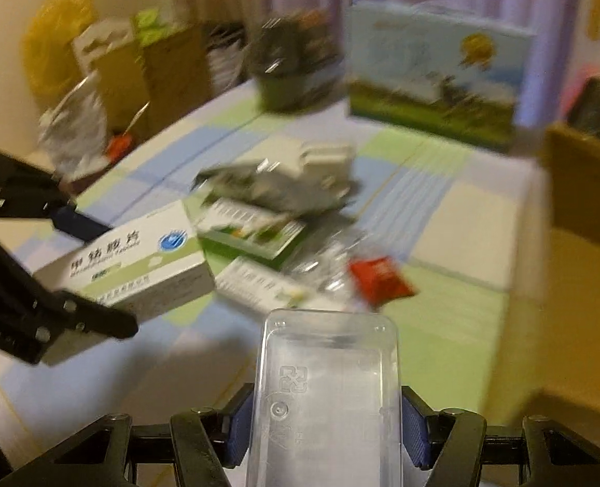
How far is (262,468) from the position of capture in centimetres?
11.0

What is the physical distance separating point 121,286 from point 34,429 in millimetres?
208

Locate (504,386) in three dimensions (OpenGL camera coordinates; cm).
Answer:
(12.3, -8.3, -19.8)

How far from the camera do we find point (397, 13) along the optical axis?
47.7 centimetres

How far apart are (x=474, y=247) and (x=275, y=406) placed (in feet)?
1.090

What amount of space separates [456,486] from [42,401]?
0.362 metres

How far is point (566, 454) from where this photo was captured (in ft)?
0.194

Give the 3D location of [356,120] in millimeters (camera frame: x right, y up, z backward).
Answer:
(90, 209, -626)

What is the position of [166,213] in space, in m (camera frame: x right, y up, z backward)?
(-0.083, 0.021, -0.233)

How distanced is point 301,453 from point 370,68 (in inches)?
22.51

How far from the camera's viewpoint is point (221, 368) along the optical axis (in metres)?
0.299

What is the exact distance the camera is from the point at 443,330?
311 millimetres

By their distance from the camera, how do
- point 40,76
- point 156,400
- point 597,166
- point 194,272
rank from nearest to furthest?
point 194,272, point 156,400, point 597,166, point 40,76

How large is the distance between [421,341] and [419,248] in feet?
0.382

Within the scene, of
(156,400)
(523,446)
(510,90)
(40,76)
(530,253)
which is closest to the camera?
(523,446)

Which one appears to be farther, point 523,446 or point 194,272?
point 194,272

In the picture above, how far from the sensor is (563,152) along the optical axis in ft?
1.121

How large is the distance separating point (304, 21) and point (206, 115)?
24.9 cm

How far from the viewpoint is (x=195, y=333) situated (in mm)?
328

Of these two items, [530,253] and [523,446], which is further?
[530,253]

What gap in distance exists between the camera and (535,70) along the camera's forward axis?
3.703 feet

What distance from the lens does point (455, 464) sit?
0.062 metres

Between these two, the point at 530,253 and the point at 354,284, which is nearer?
the point at 530,253
